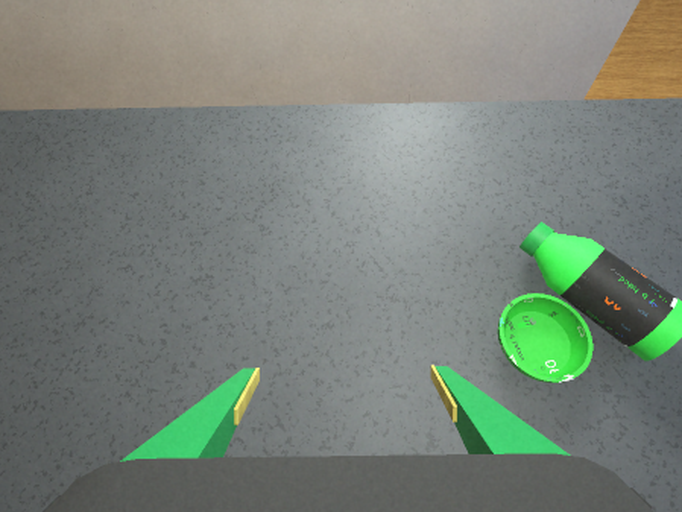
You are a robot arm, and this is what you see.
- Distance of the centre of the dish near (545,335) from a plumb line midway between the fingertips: 0.16 metres
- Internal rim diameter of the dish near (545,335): 0.06 metres
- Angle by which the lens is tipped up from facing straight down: 27°
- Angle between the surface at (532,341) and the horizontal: 0°
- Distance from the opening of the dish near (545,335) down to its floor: 0.02 metres
